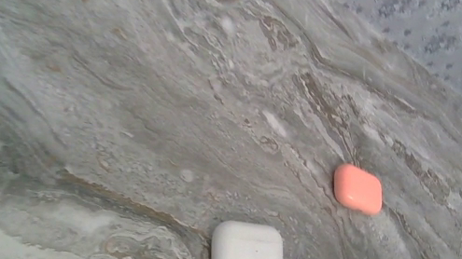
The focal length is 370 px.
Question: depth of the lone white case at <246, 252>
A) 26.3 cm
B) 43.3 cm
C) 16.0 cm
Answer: A

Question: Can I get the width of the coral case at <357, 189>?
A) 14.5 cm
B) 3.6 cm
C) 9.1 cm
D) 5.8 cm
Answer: D

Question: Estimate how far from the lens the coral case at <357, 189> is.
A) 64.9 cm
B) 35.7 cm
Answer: B

